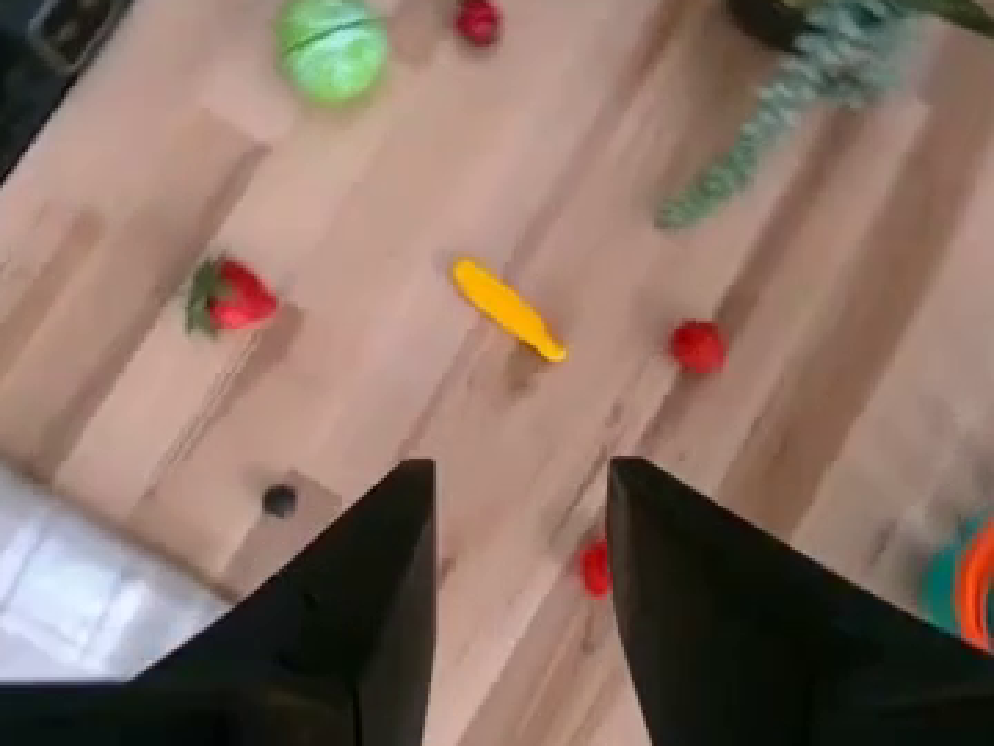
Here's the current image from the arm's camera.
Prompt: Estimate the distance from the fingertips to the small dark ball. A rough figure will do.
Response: 309 millimetres

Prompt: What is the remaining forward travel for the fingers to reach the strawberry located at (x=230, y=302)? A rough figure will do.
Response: 271 millimetres

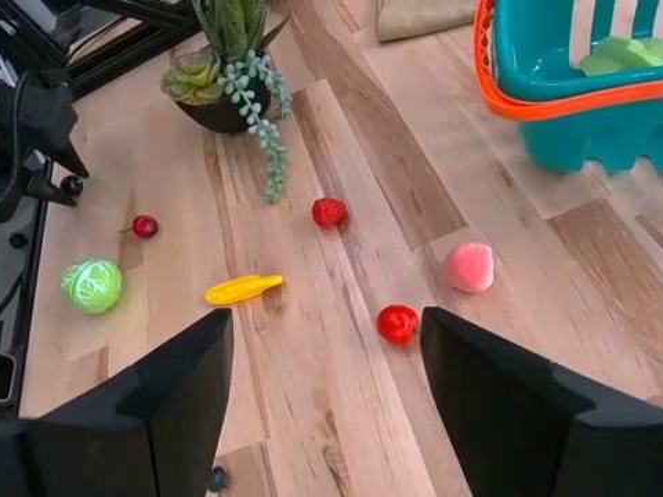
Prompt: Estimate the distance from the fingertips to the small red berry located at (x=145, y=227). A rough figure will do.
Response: 349 millimetres

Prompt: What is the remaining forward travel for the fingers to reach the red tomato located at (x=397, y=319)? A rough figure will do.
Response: 153 millimetres

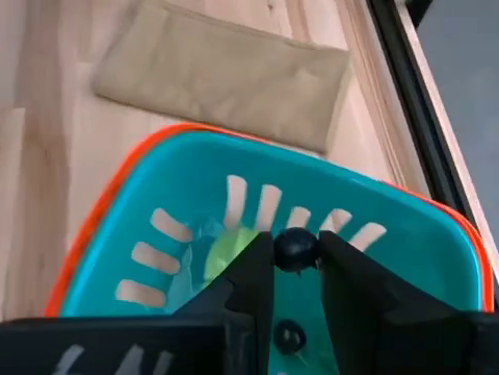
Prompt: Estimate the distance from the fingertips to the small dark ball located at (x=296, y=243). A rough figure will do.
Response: 8 millimetres

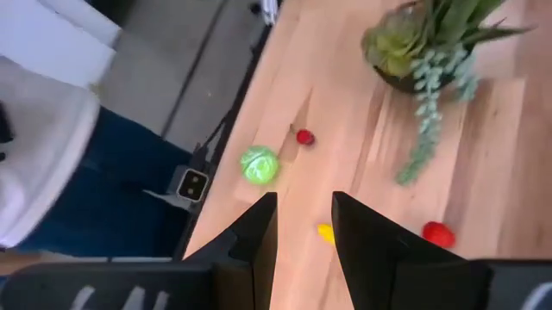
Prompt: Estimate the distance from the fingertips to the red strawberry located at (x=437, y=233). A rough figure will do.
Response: 198 millimetres

